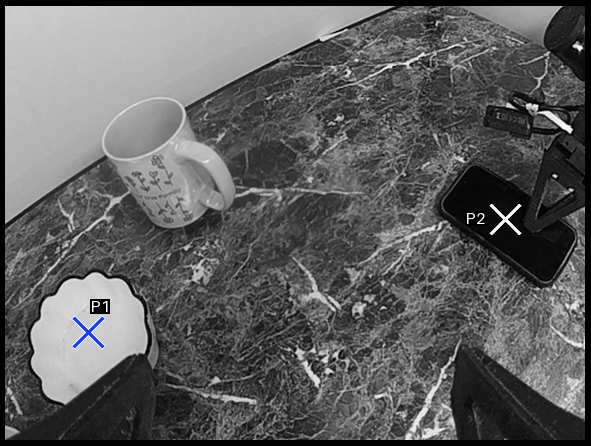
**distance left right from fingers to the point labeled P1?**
Estimate: 0.211 m to the left.

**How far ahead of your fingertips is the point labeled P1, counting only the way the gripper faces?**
Approximately 0.162 m.

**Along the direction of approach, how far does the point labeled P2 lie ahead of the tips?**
0.242 m in the pointing direction.

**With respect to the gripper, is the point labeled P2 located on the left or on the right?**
The answer is right.

